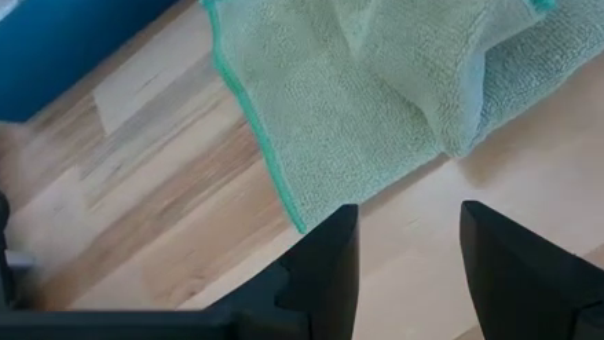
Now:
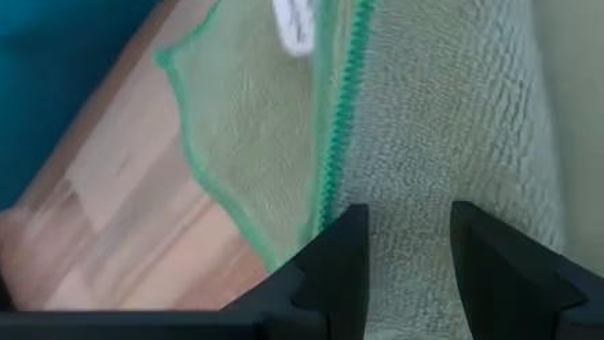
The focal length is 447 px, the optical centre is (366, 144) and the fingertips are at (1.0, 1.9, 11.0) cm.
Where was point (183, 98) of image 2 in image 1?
[217, 27]
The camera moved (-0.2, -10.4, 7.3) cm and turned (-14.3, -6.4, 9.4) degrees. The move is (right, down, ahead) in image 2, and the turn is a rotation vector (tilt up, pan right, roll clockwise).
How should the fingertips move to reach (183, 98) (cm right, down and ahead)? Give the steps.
Same point in image 1: (217, 27)
Lens distortion: small
With the camera's turn undone = (217, 27) rotated by (14.3, 6.4, -9.4) degrees = (232, -72)
Parallax in y = -72 - 98 = -170 px
Pixels from centre = -72 - 144 = -216 px
Depth = (focal length * move down - pixels from centre * move ahead) / parallax = (447 * (-10.4) - (-216) * 7.3) / (-170) = (-4648.8 - (-1576.8)) / (-170) = -3072 / (-170) = 18.1 cm
Right of the camera = (x - centre x) * depth / focal length = (183 - 366) * 18.1 / 447 = -7.4 cm
Down from the camera = (y - centre y) * depth / focal length = (98 - 144) * 18.1 / 447 = -1.9 cm
From the fingertips = (right, down, depth) - fingertips = (-7.4, -1.9, 18.1) - (1.0, 1.9, 11.0) = (-8.4, -3.8, 7.1) cm
If I closed now, would that point be between the fingertips? no
